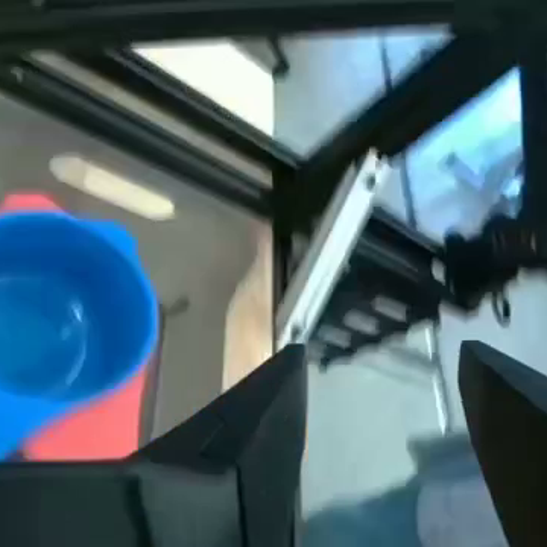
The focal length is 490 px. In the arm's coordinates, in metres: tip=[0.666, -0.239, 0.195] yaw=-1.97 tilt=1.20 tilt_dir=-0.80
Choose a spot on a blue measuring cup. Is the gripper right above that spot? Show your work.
Blue measuring cup: at (64, 310)
Going straight down, the gripper lands at: (67, 513)
Offset right in the image ≈ -0.038 m
Offset up in the image ≈ 0.071 m
Image right, in the arm's axes = (cos(yaw), sin(yaw)) = (cos(-1.97), sin(-1.97)) = (-0.389, -0.921)
Image up, in the arm's axes = (-sin(yaw), cos(yaw)) = (0.921, -0.389)
Move = offset right * image right + offset up * image up = -0.038 * (-0.389, -0.921) + 0.071 * (0.921, -0.389) = (0.080, 0.007) m
Goal = tip + move = (0.666, -0.239) + (0.080, 0.007) = (0.746, -0.232) m
Distance to move = sqrt(0.080^2 + 0.007^2) = 0.080 m
Lined up (within 0.02 m)? 0.080 >= 0.02, so no
